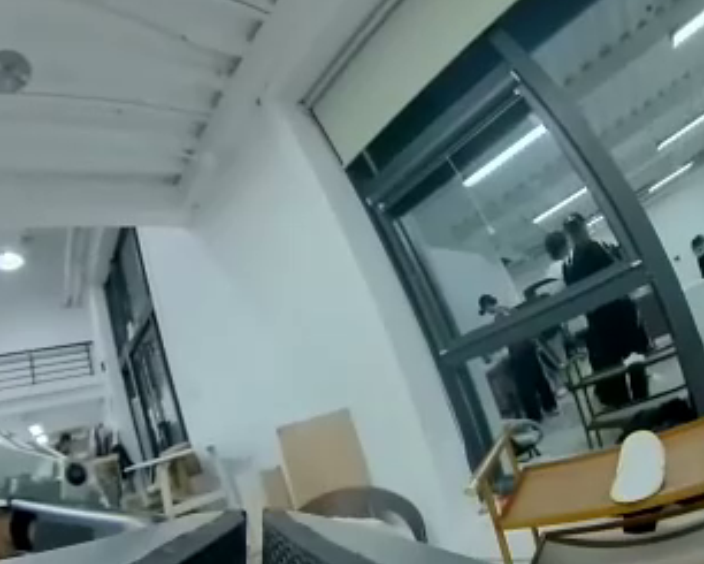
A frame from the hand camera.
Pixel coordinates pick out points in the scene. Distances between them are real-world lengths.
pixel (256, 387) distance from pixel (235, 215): 1.06 m
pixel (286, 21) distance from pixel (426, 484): 2.19 m
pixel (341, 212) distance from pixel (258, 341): 0.88 m
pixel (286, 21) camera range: 1.61 m
